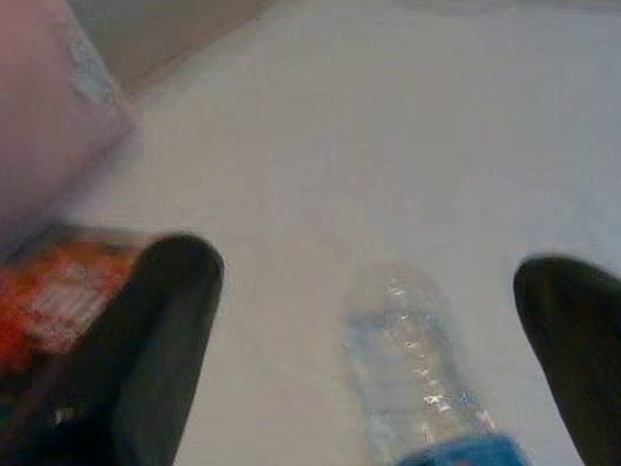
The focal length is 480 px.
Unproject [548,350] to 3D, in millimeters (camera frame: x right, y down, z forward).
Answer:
(45, 22, 88)

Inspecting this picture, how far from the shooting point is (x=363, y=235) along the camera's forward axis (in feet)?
1.086

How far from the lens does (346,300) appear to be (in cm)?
28.6

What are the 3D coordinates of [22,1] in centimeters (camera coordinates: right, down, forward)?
(-22.0, -17.8, 37.0)

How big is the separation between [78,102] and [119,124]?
4.2cm

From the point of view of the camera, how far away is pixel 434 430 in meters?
0.227

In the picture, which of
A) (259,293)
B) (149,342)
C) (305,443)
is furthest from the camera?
(259,293)

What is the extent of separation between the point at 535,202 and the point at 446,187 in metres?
0.067

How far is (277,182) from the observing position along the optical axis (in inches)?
15.12

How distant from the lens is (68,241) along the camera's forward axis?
323 mm

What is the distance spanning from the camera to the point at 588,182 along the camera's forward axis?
14.57 inches

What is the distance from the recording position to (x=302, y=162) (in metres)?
0.404

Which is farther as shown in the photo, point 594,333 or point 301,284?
point 301,284

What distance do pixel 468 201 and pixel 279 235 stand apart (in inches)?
5.76

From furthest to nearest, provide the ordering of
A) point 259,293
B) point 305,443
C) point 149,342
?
1. point 259,293
2. point 305,443
3. point 149,342

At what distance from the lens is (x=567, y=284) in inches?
3.24

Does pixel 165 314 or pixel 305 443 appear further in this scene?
pixel 305 443

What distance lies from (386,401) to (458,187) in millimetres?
195

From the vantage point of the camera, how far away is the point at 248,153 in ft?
1.372

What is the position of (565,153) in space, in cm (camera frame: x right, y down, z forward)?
(22.4, -7.0, 40.4)

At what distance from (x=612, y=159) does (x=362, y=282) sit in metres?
0.265

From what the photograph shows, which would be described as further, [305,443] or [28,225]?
[28,225]

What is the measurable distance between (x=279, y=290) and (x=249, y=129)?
209 mm
